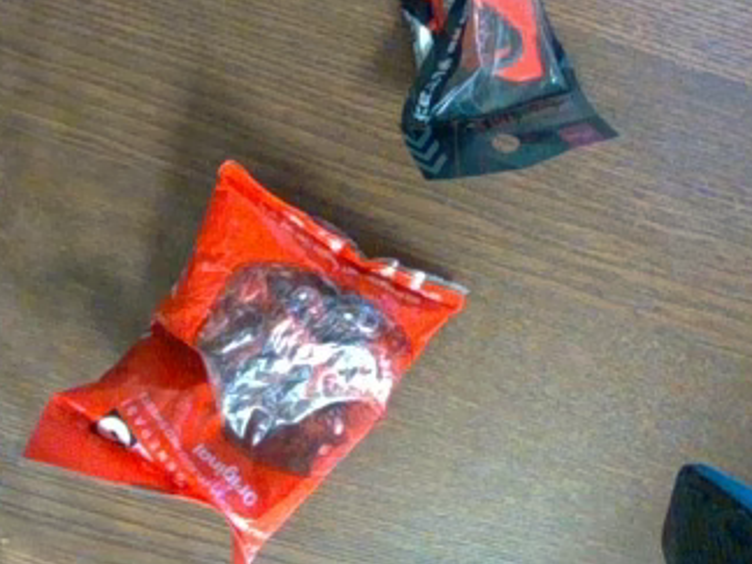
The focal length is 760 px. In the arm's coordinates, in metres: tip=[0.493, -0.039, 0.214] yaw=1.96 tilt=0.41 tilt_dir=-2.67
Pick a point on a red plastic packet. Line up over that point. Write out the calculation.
Red plastic packet: at (240, 398)
Where the gripper would land: (315, 311)
Offset right in the image ≈ -0.028 m
Offset up in the image ≈ -0.034 m
Image right, in the arm's axes = (cos(yaw), sin(yaw)) = (cos(1.96), sin(1.96)) = (-0.379, 0.925)
Image up, in the arm's axes = (-sin(yaw), cos(yaw)) = (-0.925, -0.379)
Move = offset right × image right + offset up × image up = -0.028 × (-0.379, 0.925) + (-0.034) × (-0.925, -0.379) = (0.042, -0.013) m
New position = tip + move = (0.493, -0.039) + (0.042, -0.013) = (0.535, -0.052) m
Length of the move = √(0.042² + (-0.013)²) = 0.044 m
Lined up to begin with (within 0.02 m)? 0.044 ≥ 0.02, so no
